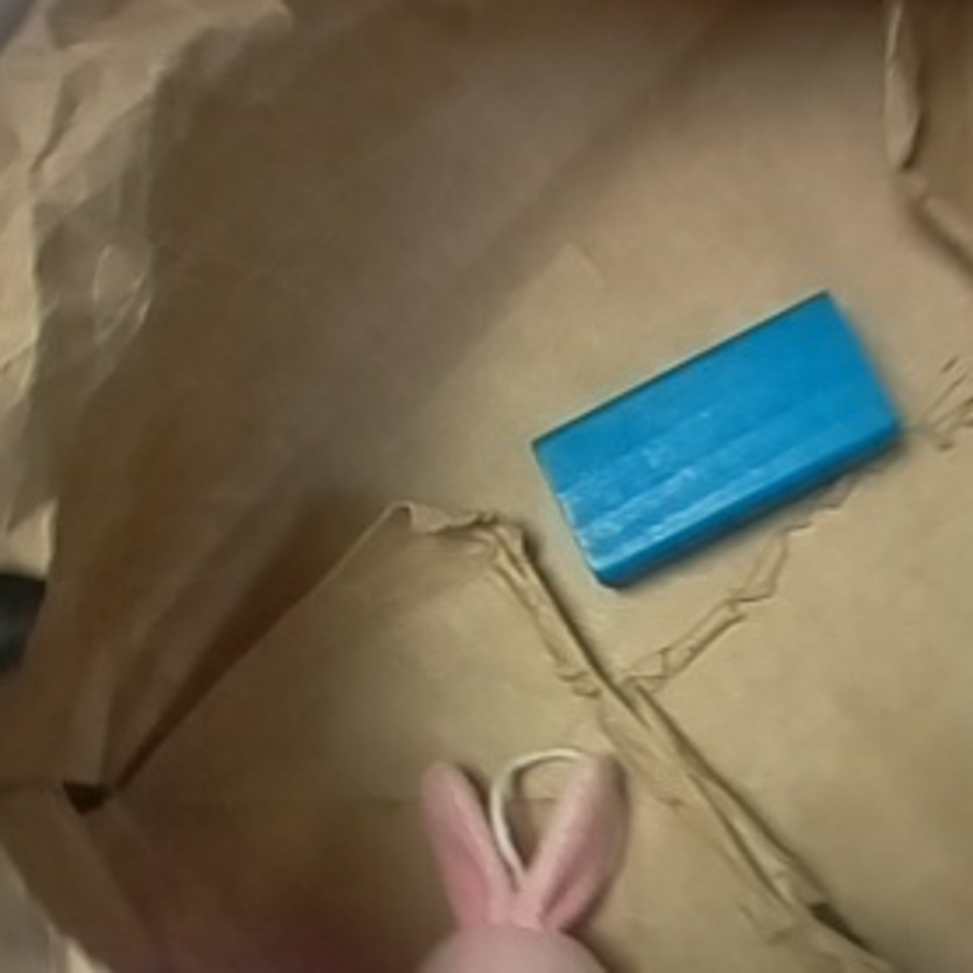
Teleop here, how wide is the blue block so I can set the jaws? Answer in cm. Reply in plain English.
That'd be about 3.2 cm.
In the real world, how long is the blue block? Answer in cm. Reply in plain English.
6.1 cm.
